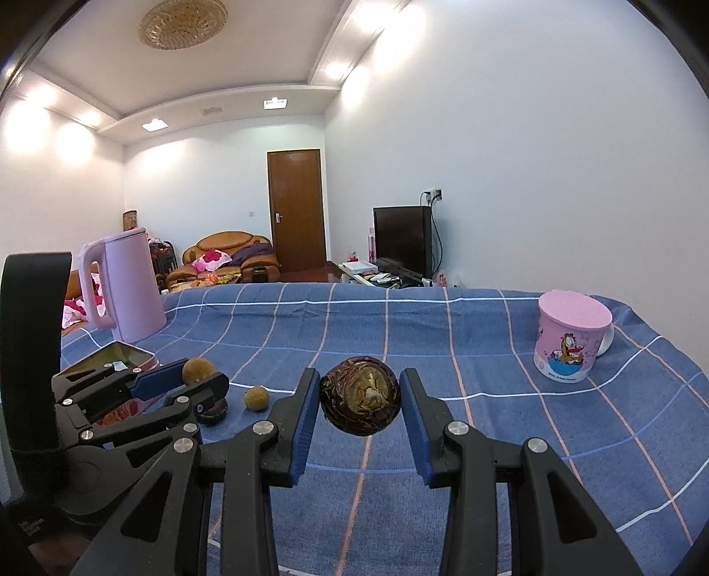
Q1. If this photo were printed on clear film and viewed from the front, would the small yellow-brown fruit located at (198, 368) be on the right or left of the bigger dark mottled fruit located at (360, 395)?
A1. Left.

Q2. If this camera image were flipped horizontally twice, which side of the small yellow-brown fruit located at (198, 368) would the bigger dark mottled fruit located at (360, 395) be on: right or left?
A2. Right.

Q3. Sorting objects by depth in ascending order, with depth measured from the camera, which comes first, the bigger dark mottled fruit located at (360, 395) or the small yellow-brown fruit located at (198, 368)?
A3. The bigger dark mottled fruit.

